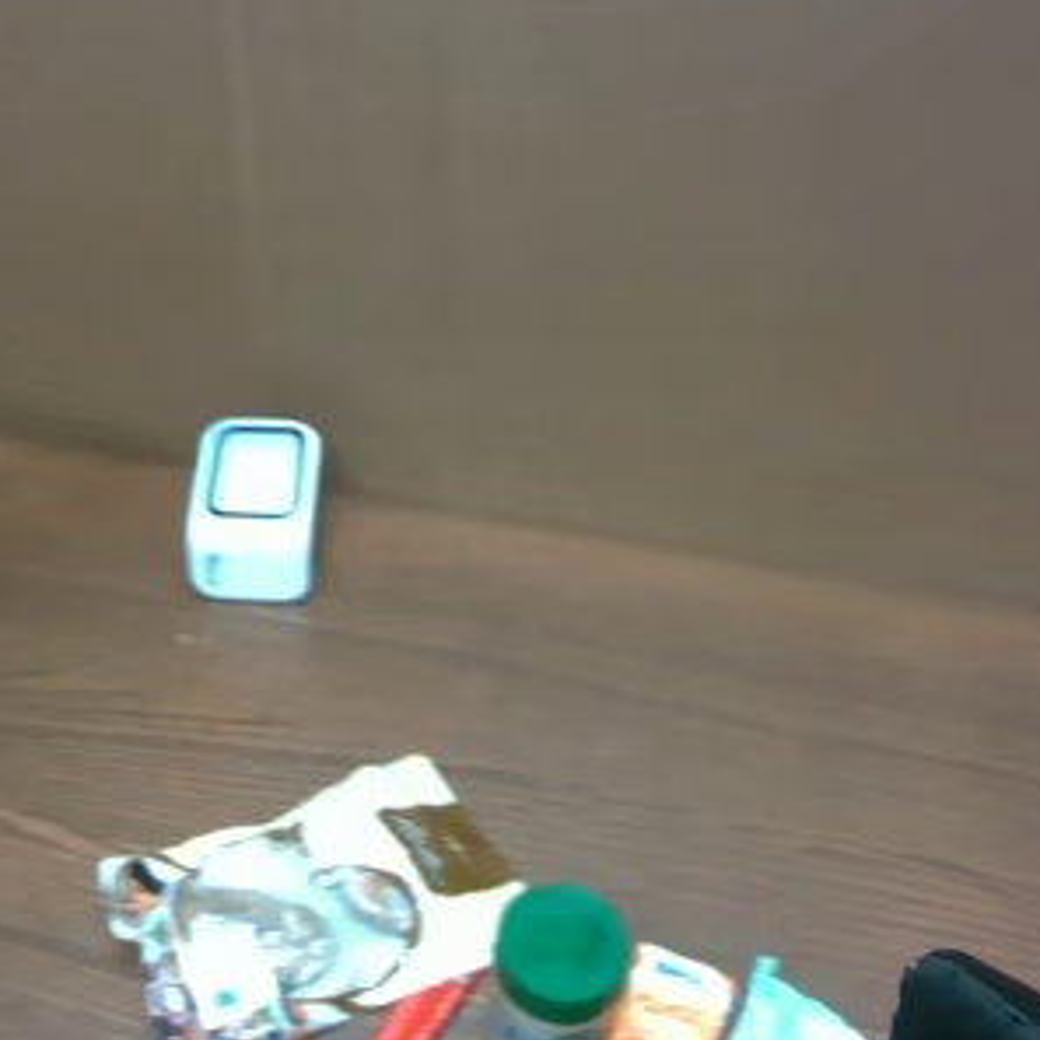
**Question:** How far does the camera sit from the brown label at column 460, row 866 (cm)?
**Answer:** Around 67.1 cm.

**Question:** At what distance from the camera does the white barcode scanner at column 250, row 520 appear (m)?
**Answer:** 0.843 m from the camera.

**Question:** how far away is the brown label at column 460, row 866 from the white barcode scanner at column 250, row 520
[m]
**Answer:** About 0.308 m, straight-line.

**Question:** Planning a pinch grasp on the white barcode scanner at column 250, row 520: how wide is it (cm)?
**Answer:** 9.5 cm or so.

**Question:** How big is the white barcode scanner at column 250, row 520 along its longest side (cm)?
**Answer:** Around 14.2 cm, longest side.

